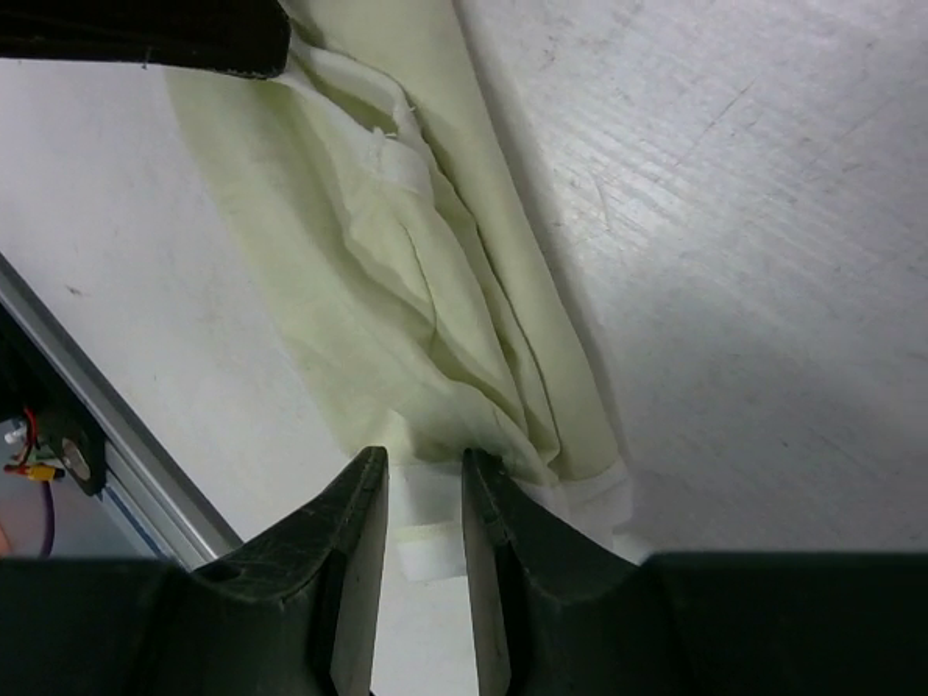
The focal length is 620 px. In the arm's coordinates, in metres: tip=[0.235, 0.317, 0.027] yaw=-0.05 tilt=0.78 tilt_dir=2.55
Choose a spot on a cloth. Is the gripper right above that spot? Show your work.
Cloth: pixel (354, 170)
Where the gripper would land: (429, 439)
Offset right in the image ≈ -0.026 m
Offset up in the image ≈ 0.061 m
Image right, in the arm's axes = (cos(yaw), sin(yaw)) = (cos(-0.05), sin(-0.05)) = (0.999, -0.050)
Image up, in the arm's axes = (-sin(yaw), cos(yaw)) = (0.050, 0.999)
Move = offset right × image right + offset up × image up = -0.026 × (0.999, -0.050) + 0.061 × (0.050, 0.999) = (-0.023, 0.062) m
Target = tip + move = (0.235, 0.317) + (-0.023, 0.062) = (0.212, 0.379) m
Length of the move = √((-0.023)² + 0.062²) = 0.066 m
Lined up (within 0.02 m)? 0.066 ≥ 0.02, so no
